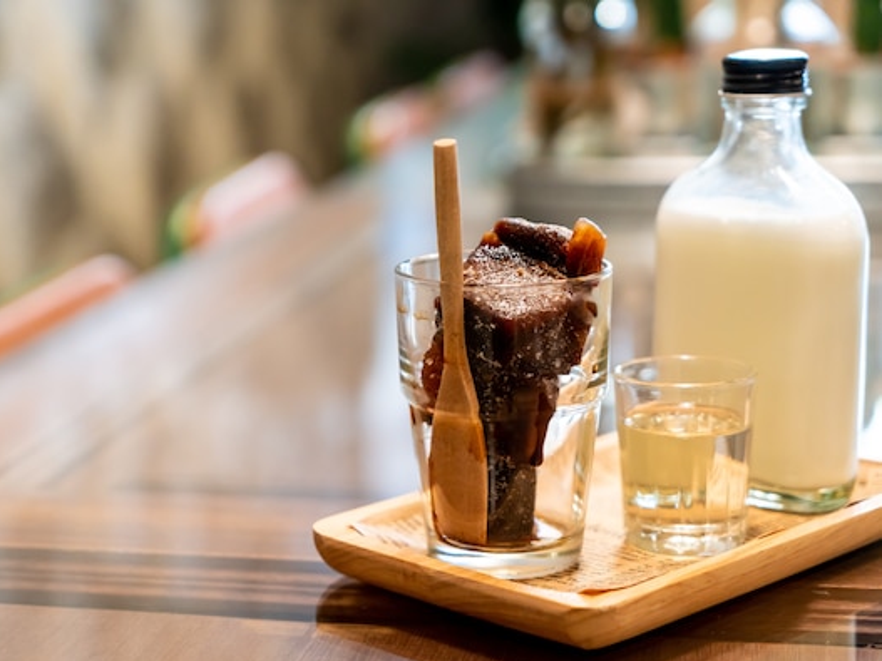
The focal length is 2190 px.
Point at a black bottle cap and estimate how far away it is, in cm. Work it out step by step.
Pixel: (765, 72)
Endpoints: (723, 72), (807, 71)
Size in pixels = √((807 − 723)² + (72 − 71)²) = 84 px
True size ≈ 2.8 cm
Depth = focal length × true size ÷ size in pixels = 2190 × 2.8 ÷ 84 = 73.0 cm
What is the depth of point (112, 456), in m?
0.91
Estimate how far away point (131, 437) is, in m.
0.93
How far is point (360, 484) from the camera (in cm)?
85.0
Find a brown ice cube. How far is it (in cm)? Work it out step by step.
Pixel: (519, 353)
Endpoints: (499, 544), (533, 223)
Size in pixels = √((533 − 499)² + (544 − 223)²) = 323 px
True size ≈ 10.1 cm
Depth = focal length × true size ÷ size in pixels = 2190 × 10.1 ÷ 323 = 68.5 cm
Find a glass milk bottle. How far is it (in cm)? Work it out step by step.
Pixel: (770, 283)
Endpoints: (737, 52), (807, 511)
Size in pixels = √((807 − 737)² + (511 − 52)²) = 464 px
True size ≈ 15.8 cm
Depth = focal length × true size ÷ size in pixels = 2190 × 15.8 ÷ 464 = 74.6 cm
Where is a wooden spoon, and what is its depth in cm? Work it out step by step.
Pixel: (457, 384)
Endpoints: (444, 139), (461, 541)
Size in pixels = √((461 − 444)² + (541 − 139)²) = 402 px
True size ≈ 12.7 cm
Depth = focal length × true size ÷ size in pixels = 2190 × 12.7 ÷ 402 = 69.2 cm
